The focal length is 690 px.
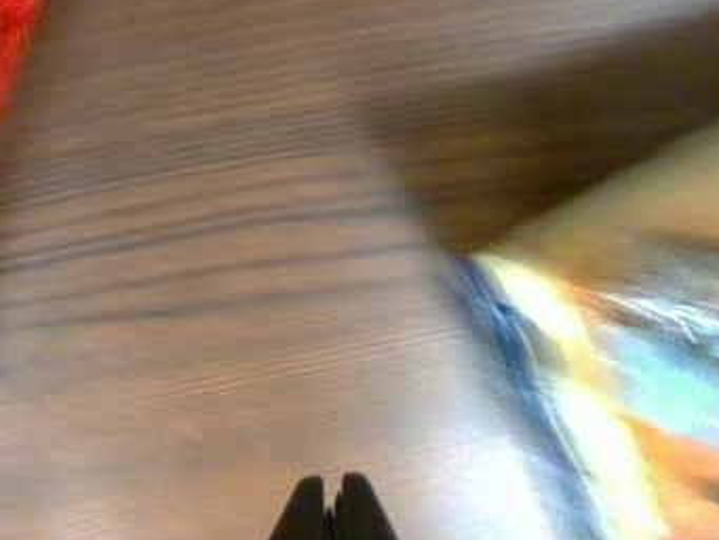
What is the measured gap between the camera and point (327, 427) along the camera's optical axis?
0.623 ft

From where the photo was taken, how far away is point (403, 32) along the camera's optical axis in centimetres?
13.3

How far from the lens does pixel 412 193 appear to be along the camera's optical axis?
0.153 metres

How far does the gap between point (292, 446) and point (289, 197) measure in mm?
78

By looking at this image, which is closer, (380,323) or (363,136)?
(363,136)

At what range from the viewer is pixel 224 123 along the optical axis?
13.5 centimetres

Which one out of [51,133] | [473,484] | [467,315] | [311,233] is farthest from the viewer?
[473,484]

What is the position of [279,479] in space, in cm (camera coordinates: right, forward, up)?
(-2.3, 19.8, -6.1)

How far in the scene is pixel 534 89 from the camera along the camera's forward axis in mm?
145

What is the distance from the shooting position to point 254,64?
0.426ft

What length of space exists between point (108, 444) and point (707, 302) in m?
0.145

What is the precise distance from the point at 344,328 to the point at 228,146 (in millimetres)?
56

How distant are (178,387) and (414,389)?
63 millimetres

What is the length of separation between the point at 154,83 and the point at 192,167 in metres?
0.019

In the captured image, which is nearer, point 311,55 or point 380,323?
point 311,55

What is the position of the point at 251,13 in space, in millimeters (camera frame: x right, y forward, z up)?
(-20, 125, 47)

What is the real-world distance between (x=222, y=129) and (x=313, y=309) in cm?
5.1

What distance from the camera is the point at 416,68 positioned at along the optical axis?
137 millimetres

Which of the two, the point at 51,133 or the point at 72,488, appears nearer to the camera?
the point at 51,133

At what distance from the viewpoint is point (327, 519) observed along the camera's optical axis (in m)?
0.083

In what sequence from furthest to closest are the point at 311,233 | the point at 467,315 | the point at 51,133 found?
the point at 467,315 → the point at 311,233 → the point at 51,133

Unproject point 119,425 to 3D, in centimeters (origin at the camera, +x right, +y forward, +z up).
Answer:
(-6.2, 17.3, -4.0)

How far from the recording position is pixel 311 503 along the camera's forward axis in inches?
3.31
